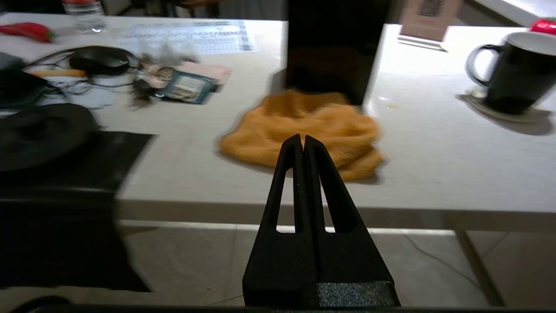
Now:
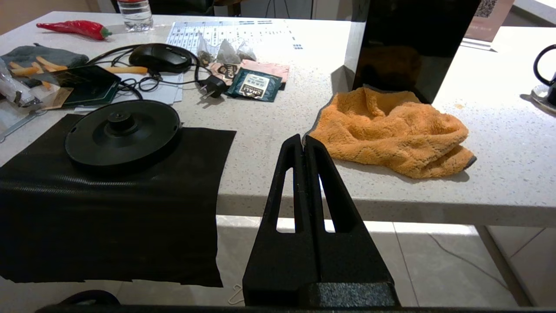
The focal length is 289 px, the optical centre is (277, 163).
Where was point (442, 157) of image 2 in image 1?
[354, 160]
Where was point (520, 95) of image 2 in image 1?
[455, 96]
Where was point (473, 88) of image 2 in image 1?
[413, 88]
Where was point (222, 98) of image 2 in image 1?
[152, 101]
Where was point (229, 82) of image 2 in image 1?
[163, 85]
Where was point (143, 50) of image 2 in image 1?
[82, 53]
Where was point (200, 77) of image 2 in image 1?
[135, 80]
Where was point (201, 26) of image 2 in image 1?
[157, 28]
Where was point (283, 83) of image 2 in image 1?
[217, 85]
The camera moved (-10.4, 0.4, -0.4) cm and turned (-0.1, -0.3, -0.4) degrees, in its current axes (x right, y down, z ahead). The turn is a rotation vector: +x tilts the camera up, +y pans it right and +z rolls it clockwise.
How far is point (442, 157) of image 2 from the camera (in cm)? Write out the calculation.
In image 1: (354, 160)
Lens distortion: small
Without the rotation = (354, 160) rotated by (0.1, 0.3, 0.4) degrees = (356, 160)
Disparity in x = 356 - 442 = -86 px
Pixels from centre = 356 - 277 = 79 px
Depth = (focal length * move right - pixels from centre * move ahead) / disparity = (289 * (-10.4) - 79 * (-0.4)) / (-86) = (-3005.6 - (-31.6)) / (-86) = -2974 / (-86) = 34.6 cm
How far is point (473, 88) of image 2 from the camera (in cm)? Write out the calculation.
In image 1: (413, 88)
Lens distortion: small
Without the rotation = (413, 88) rotated by (0.1, 0.3, 0.4) degrees = (415, 88)
Disparity in x = 415 - 473 = -58 px
Pixels from centre = 415 - 277 = 138 px
Depth = (focal length * move right - pixels from centre * move ahead) / disparity = (289 * (-10.4) - 138 * (-0.4)) / (-58) = (-3005.6 - (-55.2)) / (-58) = -2950.4 / (-58) = 50.9 cm
